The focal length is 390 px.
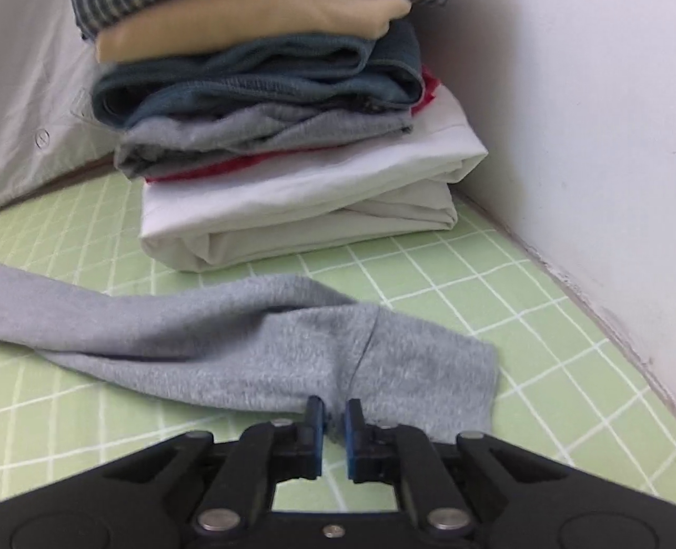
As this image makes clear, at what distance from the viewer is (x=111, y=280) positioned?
11.13 inches

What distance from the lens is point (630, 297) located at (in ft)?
0.693

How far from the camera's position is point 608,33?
16.7 cm

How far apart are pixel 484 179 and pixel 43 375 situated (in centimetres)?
39.4

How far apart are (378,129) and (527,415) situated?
0.199 meters

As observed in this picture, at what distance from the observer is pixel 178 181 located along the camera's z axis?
291mm

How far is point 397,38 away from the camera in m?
0.254

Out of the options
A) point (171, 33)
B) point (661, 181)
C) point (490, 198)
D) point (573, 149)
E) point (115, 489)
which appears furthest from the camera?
point (490, 198)

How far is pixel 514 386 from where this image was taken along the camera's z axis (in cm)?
19.8

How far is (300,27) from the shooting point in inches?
8.24

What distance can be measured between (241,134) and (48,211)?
1.194ft

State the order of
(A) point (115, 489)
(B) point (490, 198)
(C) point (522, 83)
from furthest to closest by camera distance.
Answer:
(B) point (490, 198), (C) point (522, 83), (A) point (115, 489)

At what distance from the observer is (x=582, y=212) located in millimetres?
240

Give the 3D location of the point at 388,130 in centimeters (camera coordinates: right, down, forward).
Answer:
(3.4, -9.8, 25.3)

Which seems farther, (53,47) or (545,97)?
(53,47)

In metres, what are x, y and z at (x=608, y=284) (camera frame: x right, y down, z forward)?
(0.190, 0.003, 0.229)

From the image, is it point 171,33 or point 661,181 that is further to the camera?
point 171,33

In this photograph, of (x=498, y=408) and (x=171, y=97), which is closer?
(x=498, y=408)

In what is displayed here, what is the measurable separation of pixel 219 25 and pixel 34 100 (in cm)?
40.9

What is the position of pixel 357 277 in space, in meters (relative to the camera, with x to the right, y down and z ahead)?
(0.014, 0.002, 0.274)

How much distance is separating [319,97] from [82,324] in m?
0.219

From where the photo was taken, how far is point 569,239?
26.0cm

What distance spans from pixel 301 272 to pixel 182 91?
0.155 m
